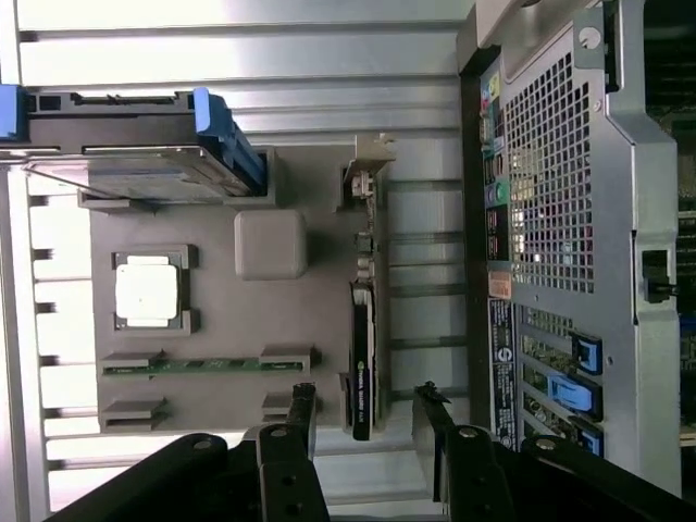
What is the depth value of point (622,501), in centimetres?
7.8 centimeters

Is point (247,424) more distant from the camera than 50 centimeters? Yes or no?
No

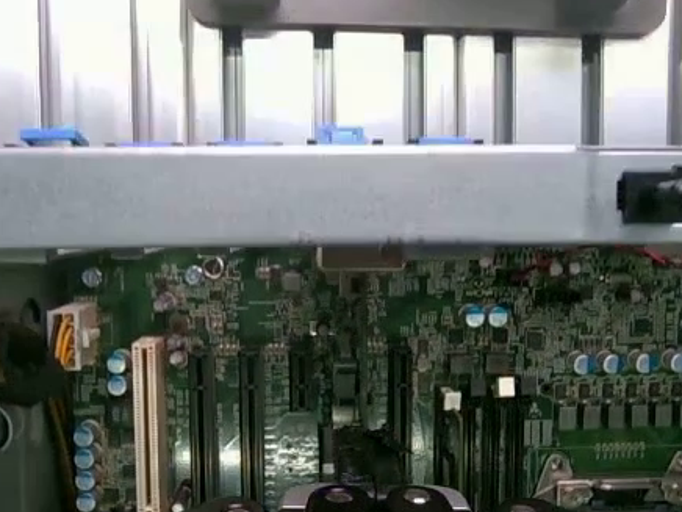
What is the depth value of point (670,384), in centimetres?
26.2 centimeters

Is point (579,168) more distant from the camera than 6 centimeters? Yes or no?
Yes

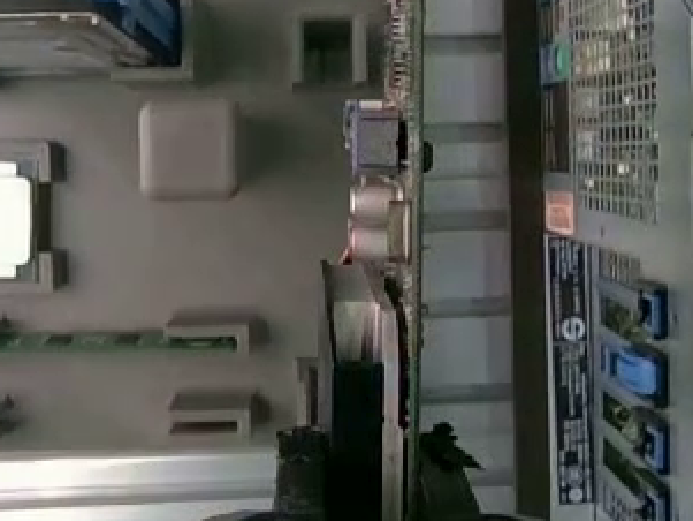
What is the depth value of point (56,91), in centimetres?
39.3 centimeters

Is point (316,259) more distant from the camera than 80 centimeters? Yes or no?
No

